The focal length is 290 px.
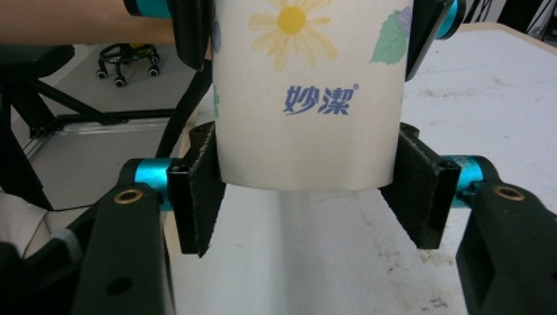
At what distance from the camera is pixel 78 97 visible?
6.007ft

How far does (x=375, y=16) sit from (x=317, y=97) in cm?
2.2

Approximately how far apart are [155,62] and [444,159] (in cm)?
229.9

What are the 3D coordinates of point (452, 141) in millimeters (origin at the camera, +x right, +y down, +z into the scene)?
(171, -16, 279)

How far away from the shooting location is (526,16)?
1.072m

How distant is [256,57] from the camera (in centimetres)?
6.9

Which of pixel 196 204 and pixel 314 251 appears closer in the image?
pixel 196 204

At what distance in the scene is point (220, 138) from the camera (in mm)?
83

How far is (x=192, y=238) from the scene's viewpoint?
7.6 centimetres

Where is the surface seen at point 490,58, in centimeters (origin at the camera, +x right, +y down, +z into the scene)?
(30.7, -14.3, 41.0)

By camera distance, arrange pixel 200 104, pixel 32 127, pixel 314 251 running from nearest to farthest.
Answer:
pixel 314 251, pixel 200 104, pixel 32 127

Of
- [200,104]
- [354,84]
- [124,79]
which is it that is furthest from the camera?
[124,79]

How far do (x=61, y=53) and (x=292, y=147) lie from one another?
0.445m

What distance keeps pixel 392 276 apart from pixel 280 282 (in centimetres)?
7.2

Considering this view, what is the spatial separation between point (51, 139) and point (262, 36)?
6.192 ft

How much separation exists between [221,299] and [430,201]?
0.150 m

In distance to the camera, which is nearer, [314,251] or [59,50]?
[314,251]

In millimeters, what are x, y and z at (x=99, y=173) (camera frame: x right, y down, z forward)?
(-826, 78, 1309)

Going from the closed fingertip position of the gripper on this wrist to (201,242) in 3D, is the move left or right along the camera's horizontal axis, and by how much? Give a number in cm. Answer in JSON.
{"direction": "left", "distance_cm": 3.0}

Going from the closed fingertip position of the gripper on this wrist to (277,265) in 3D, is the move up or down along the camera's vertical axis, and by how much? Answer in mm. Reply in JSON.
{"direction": "down", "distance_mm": 67}

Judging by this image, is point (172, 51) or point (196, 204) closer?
point (196, 204)

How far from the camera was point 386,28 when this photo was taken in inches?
2.64

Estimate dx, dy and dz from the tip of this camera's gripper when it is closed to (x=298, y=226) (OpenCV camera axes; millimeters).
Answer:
(7, 45, 102)

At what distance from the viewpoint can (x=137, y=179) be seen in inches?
2.93

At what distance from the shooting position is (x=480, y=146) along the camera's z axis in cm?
27.1

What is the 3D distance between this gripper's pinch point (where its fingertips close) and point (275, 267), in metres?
0.104

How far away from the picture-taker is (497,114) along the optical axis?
0.307 metres
